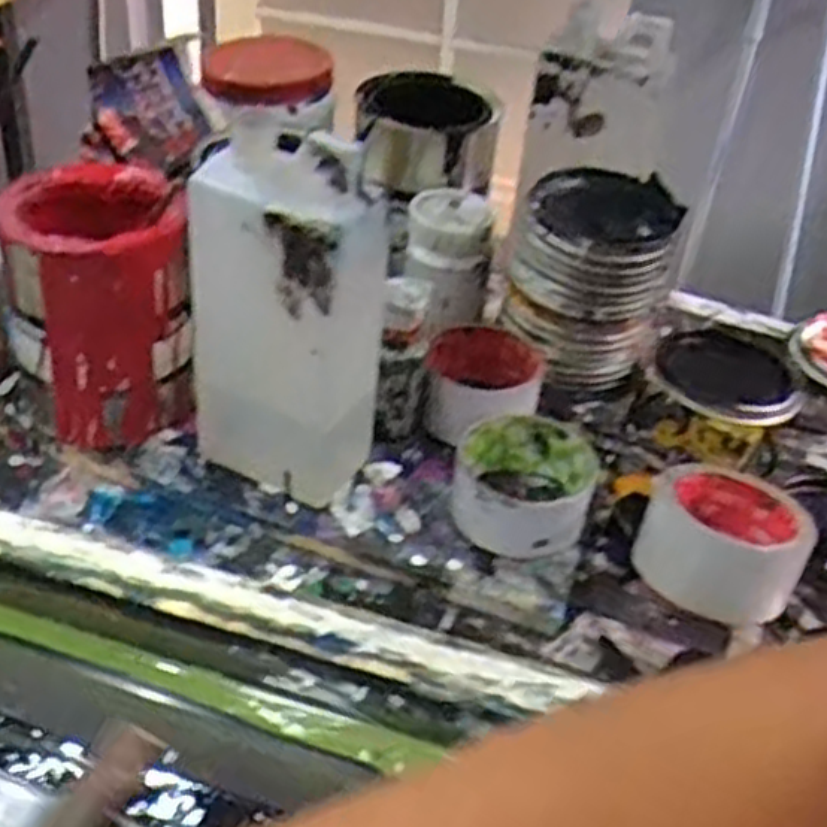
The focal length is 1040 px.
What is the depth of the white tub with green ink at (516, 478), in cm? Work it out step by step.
Opposite edges: (451, 484), (597, 484)
Actual size ≈ 9.0 cm
Size in the image = 597 - 451 = 146 px
Distance from the camera = focal length · actual size / size in the image = 1040 · 9.0 / 146 = 64.1 cm
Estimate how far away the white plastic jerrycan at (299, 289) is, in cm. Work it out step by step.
Opposite edges: (284, 129), (297, 500)
Actual size ≈ 21.3 cm
Size in the image = √((297 - 284)² + (500 - 129)²) = 371 px
Distance from the camera = focal length · actual size / size in the image = 1040 · 21.3 / 371 = 59.7 cm
